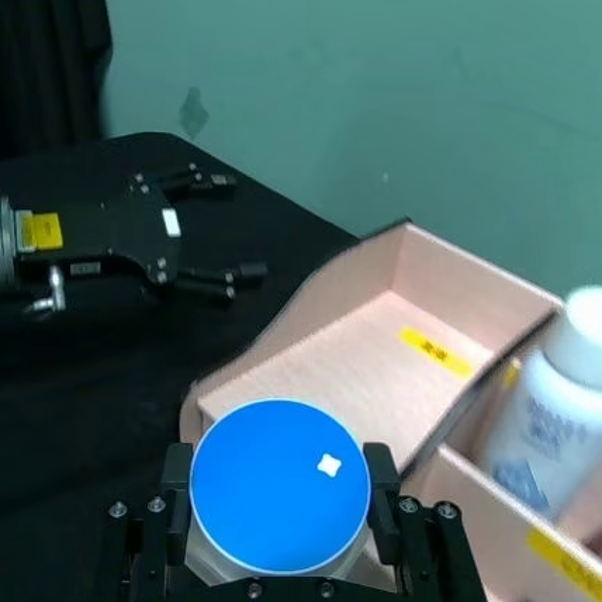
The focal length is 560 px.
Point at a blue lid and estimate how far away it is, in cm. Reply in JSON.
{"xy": [279, 473], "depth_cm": 14.8}
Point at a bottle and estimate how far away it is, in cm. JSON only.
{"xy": [570, 405], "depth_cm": 21.3}
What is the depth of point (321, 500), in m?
0.144
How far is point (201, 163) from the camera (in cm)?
75.8
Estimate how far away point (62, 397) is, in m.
0.408
